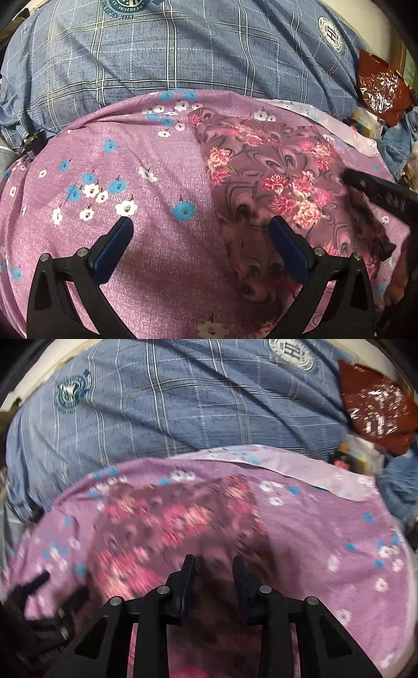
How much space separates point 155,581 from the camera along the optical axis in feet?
0.411

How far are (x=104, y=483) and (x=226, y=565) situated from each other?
310 mm

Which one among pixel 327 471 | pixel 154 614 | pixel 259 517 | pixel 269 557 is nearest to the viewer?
pixel 154 614

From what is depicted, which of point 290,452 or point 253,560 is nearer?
point 253,560

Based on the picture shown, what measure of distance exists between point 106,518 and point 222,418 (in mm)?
259

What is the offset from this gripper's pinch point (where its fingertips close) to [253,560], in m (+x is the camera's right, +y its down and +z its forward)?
(0.036, 0.003, 0.008)

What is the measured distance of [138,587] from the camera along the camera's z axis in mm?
123

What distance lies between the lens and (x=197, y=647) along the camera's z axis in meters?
0.093

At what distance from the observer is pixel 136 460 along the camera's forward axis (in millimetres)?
268

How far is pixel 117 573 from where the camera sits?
0.129 meters

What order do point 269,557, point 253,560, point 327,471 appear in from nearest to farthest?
point 253,560
point 269,557
point 327,471

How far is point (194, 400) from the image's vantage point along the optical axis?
241 millimetres

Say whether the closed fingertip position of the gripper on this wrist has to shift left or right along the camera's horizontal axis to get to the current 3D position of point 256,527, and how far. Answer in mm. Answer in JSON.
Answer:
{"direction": "right", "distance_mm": 47}

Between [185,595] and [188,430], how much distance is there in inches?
11.06

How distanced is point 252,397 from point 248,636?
0.357m

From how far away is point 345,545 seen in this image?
0.160m

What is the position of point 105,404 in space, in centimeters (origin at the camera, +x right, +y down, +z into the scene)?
(-22.0, -23.4, 21.1)

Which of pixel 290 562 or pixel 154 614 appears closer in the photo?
pixel 154 614

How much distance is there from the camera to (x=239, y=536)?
15.8 cm

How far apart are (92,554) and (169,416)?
263 millimetres

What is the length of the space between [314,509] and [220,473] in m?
0.161

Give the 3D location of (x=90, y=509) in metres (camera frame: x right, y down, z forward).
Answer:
(-0.258, -0.018, 0.268)

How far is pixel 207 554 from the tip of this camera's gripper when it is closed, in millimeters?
10

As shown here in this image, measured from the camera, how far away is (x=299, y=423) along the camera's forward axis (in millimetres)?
269

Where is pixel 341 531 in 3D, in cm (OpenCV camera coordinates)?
(18.8, 1.9, 17.7)

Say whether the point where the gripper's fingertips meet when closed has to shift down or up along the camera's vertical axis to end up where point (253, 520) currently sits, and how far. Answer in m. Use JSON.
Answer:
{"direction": "up", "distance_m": 0.034}

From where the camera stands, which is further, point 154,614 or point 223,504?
point 223,504
